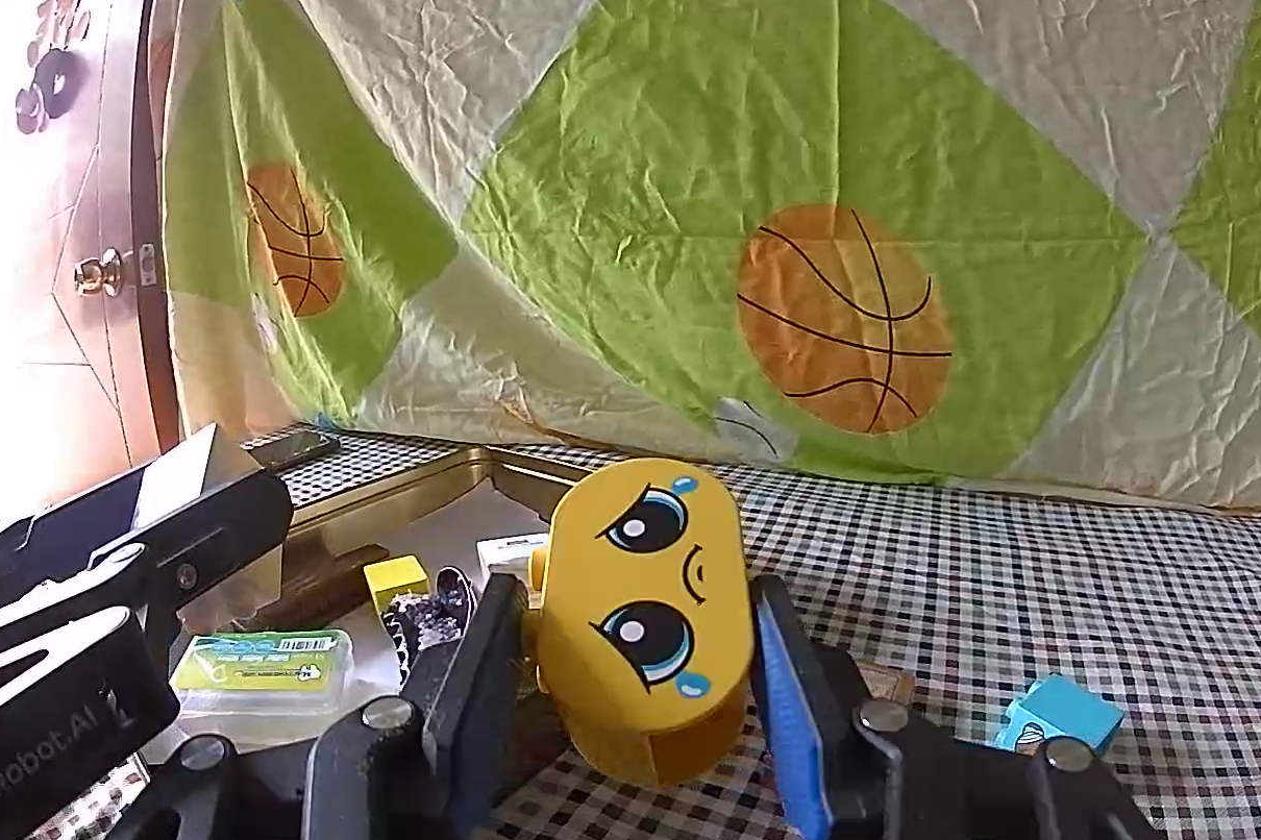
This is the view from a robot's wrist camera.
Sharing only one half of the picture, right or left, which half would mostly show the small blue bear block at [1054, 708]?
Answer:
right
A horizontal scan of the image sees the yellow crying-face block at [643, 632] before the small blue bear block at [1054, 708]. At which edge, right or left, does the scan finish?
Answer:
right
